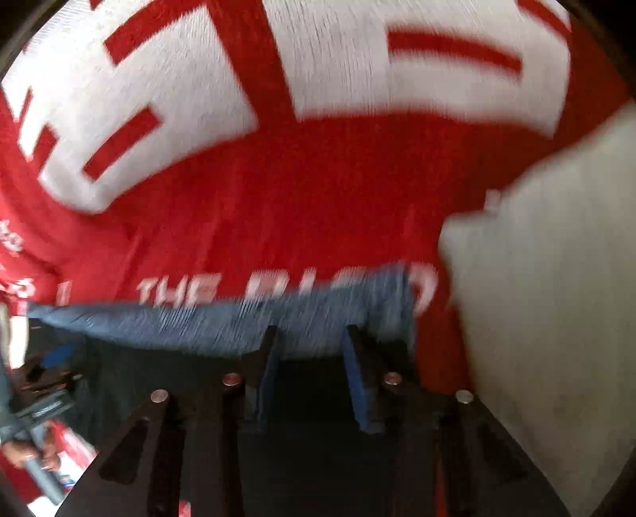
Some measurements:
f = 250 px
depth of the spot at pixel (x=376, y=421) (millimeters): 62
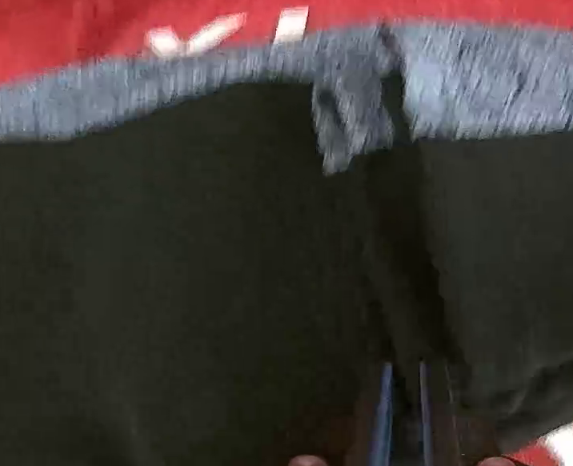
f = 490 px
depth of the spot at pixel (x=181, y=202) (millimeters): 201
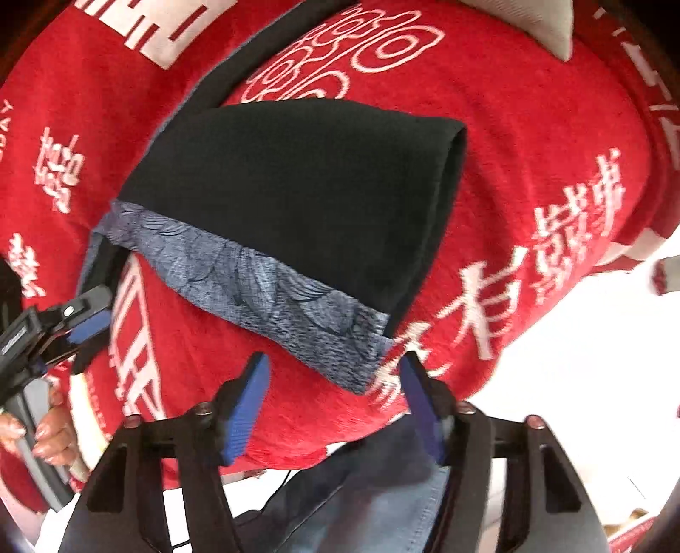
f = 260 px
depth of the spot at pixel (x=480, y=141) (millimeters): 104
